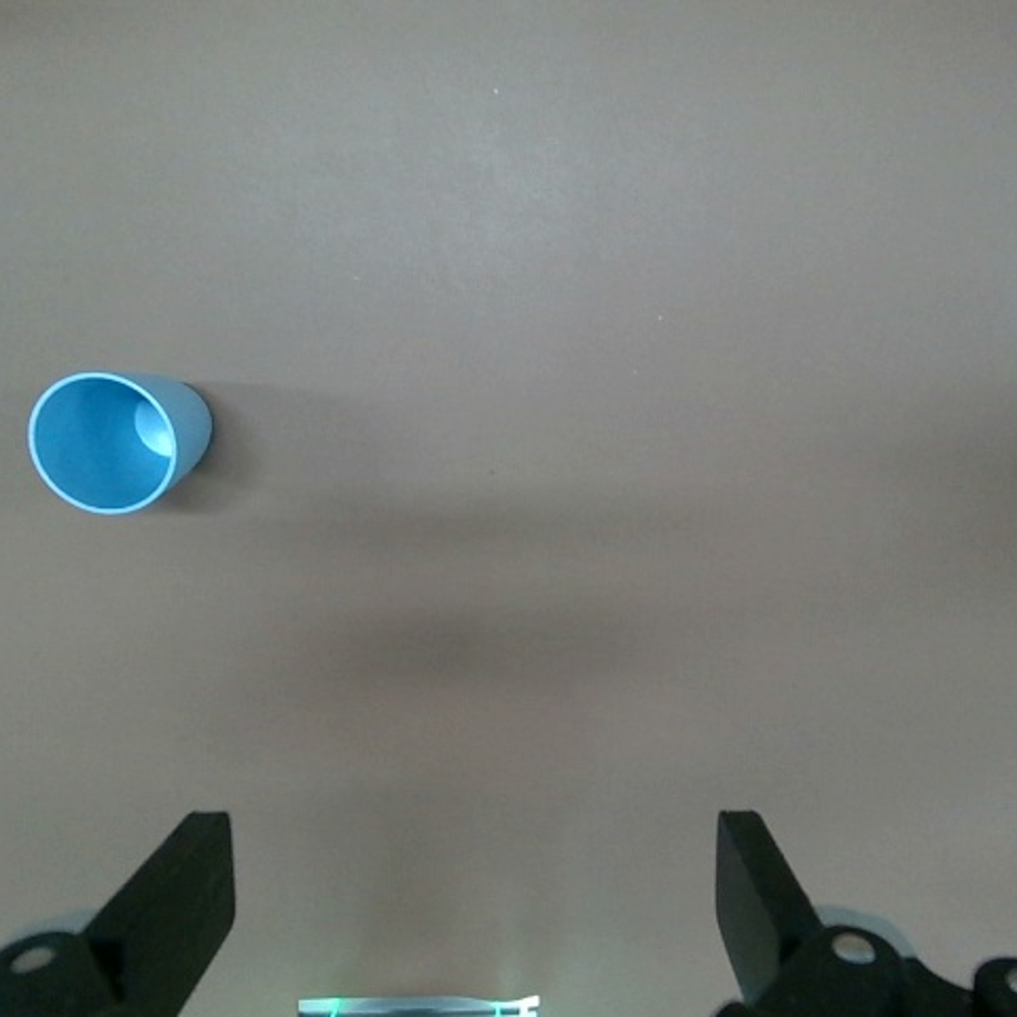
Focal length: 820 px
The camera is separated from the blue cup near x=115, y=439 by 51.7 cm.
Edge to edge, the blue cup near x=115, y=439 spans 9.8 cm.
